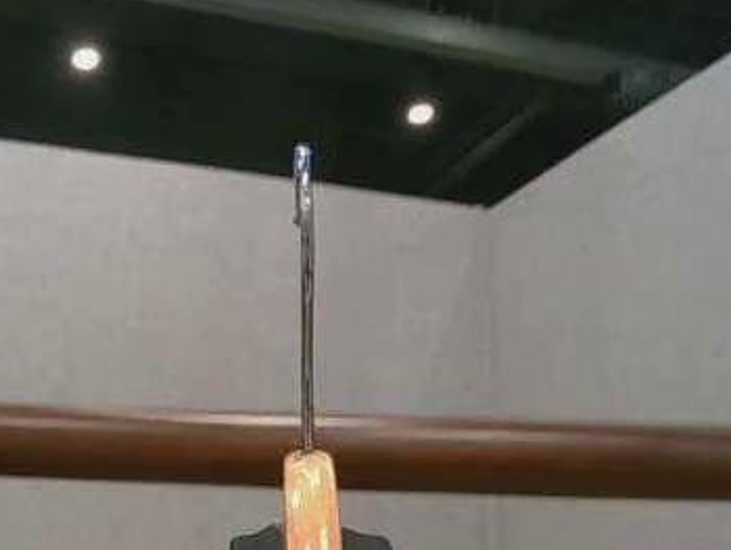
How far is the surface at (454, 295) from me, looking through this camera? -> 212.9cm
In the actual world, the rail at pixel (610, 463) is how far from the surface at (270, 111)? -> 360.5cm
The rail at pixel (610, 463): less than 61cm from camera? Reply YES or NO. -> YES
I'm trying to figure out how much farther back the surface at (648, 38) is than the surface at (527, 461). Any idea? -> 364.8cm
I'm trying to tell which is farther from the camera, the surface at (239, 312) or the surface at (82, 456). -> The surface at (239, 312)
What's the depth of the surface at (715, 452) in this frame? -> 27.2cm
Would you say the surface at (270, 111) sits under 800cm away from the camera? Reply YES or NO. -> YES
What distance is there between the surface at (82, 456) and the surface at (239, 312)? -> 165.3cm
